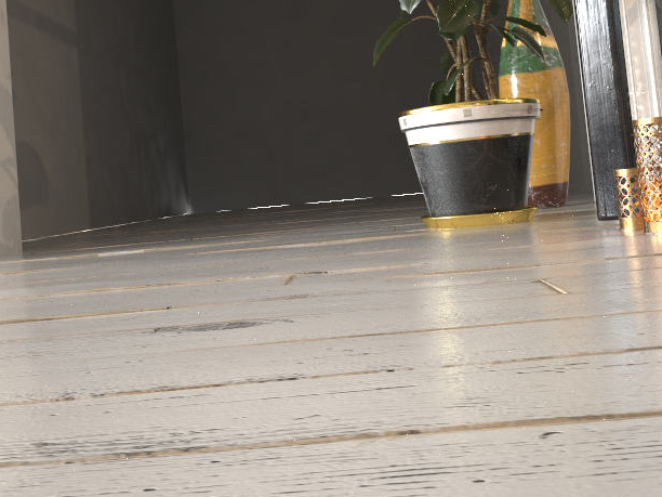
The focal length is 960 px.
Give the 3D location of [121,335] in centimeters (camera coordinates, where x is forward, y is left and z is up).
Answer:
(93, 20, -8)

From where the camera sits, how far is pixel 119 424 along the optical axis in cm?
56

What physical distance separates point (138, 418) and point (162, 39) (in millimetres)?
7955

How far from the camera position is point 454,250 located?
63.8 inches

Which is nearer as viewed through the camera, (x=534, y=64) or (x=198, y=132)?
(x=534, y=64)

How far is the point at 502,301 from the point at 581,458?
51 cm

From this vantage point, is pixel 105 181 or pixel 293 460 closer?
pixel 293 460

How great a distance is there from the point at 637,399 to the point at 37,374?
1.49 feet

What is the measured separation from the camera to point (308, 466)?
1.45 ft

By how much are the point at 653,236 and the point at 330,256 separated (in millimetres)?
553

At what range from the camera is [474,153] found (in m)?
2.27

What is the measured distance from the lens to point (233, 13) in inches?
345

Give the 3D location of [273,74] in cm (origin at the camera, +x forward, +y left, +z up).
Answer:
(880, 54, 162)

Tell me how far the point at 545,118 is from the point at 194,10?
254 inches

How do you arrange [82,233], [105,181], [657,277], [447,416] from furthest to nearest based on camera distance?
1. [105,181]
2. [82,233]
3. [657,277]
4. [447,416]

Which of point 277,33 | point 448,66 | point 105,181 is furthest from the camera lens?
point 277,33

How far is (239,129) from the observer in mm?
8836

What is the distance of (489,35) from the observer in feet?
22.3

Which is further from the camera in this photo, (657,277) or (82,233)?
(82,233)

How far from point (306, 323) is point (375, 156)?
7.99 meters

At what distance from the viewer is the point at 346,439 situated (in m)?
0.49

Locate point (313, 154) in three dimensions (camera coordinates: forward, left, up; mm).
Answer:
(8831, 165, 870)

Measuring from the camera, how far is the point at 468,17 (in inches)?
88.6
